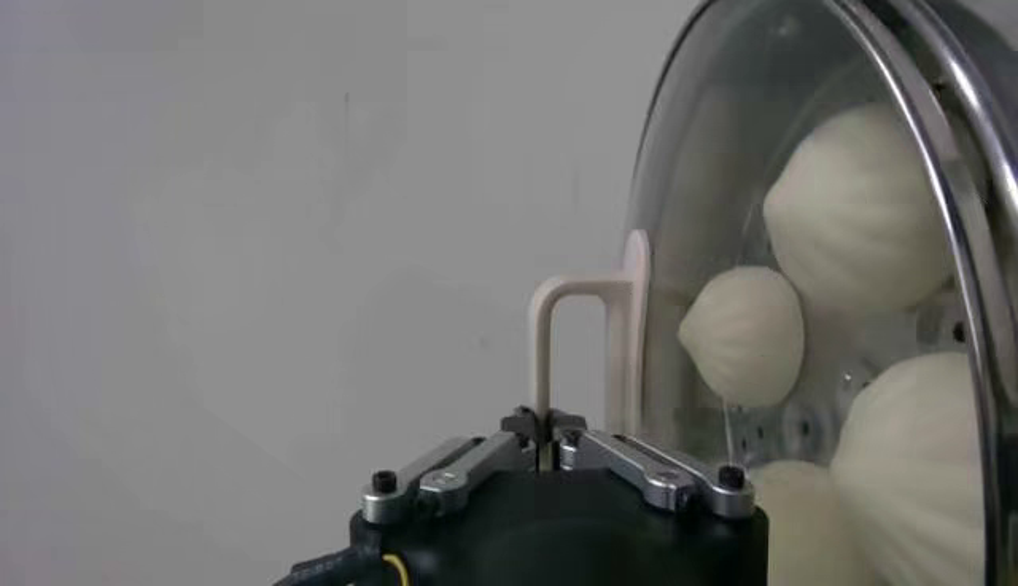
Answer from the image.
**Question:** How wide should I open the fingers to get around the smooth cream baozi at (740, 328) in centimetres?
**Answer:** 6 cm

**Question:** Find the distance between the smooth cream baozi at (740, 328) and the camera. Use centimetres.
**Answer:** 27 cm

